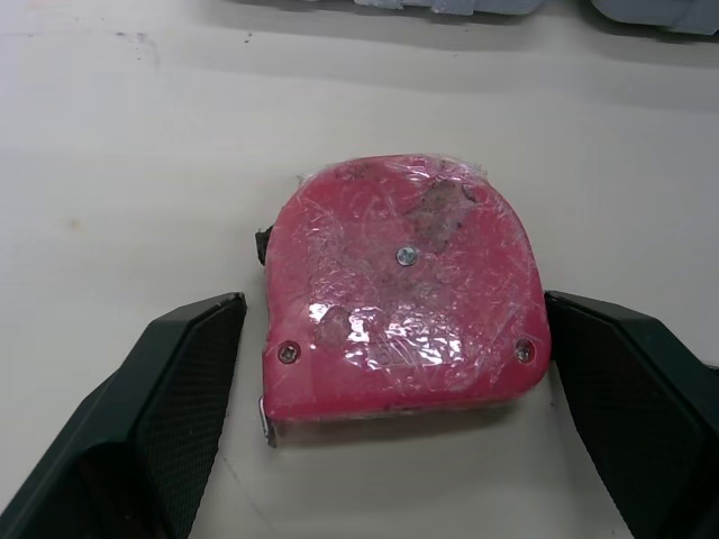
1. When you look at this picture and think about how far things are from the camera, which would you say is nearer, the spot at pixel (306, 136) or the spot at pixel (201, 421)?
The spot at pixel (201, 421)
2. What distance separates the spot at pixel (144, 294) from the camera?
103 millimeters
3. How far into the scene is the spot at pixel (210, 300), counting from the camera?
93 millimeters
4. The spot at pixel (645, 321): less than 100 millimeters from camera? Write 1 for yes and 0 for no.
1
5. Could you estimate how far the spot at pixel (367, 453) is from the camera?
89 millimeters
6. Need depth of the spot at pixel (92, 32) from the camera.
143 millimeters
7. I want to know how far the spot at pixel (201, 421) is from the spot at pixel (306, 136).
81 millimeters
